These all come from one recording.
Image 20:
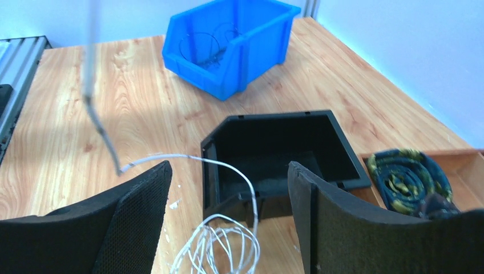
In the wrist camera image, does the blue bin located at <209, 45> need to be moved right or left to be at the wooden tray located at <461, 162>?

right

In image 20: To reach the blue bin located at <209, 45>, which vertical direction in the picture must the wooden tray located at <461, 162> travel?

up

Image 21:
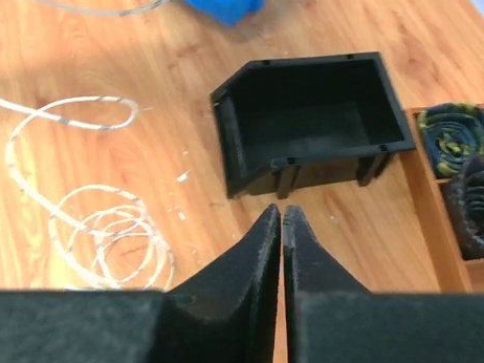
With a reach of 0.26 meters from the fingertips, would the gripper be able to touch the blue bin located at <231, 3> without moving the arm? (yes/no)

no

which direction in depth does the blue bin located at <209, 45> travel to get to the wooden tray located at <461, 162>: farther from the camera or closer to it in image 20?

closer

